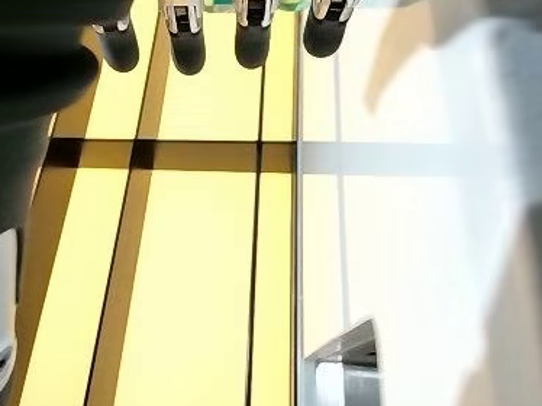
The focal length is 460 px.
The surface at (90, 386) further away than the surface at (412, 386)? Yes or no?
yes
The surface at (147, 273) further away than the surface at (371, 112)? Yes or no?
yes
Say the depth of the surface at (121, 184). (in cm)
67.1
How far does the surface at (283, 293) lie from the point of view of this shot (cm)?
61.9
